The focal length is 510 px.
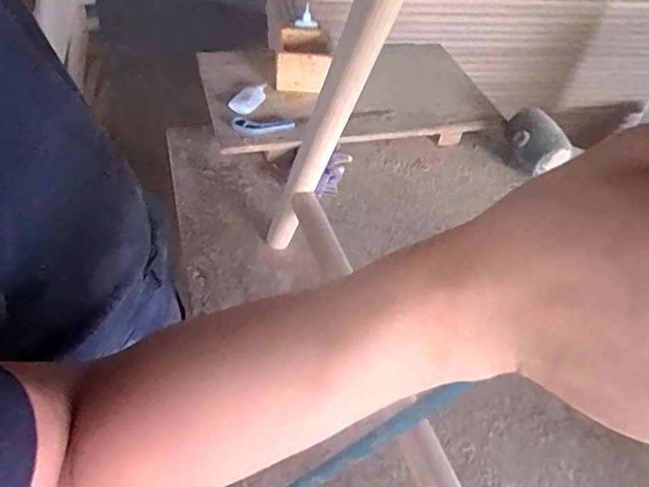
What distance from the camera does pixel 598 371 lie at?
0.171m

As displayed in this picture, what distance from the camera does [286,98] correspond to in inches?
39.79

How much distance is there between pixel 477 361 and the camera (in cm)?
20.4

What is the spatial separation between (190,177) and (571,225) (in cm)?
80.4

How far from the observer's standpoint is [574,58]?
1.835 metres

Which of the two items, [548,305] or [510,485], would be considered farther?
[510,485]

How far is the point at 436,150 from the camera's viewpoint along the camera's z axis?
1.053 metres

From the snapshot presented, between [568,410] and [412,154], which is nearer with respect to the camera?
[568,410]

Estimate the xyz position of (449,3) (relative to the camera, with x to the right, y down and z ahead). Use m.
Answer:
(0.394, -0.759, 1.607)

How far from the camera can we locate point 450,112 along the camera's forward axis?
1058 mm

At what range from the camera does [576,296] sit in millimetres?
168

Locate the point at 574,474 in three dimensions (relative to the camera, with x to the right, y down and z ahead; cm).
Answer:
(31.0, 28.7, 63.1)

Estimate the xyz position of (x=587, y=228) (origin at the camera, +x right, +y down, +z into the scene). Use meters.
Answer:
(0.087, -0.005, 0.168)

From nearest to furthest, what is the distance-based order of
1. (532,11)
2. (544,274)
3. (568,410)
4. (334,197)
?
(544,274) → (568,410) → (334,197) → (532,11)

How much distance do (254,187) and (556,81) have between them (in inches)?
58.87

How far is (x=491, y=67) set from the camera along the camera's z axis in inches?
69.62

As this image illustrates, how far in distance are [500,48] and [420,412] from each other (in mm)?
1673

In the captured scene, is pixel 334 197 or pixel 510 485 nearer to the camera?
pixel 510 485

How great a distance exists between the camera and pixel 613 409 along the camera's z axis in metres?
0.176

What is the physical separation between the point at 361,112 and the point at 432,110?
163 millimetres

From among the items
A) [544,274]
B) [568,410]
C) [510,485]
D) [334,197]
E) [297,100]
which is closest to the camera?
[544,274]

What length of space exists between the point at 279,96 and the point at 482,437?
71.0 centimetres

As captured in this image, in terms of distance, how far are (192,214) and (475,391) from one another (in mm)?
518
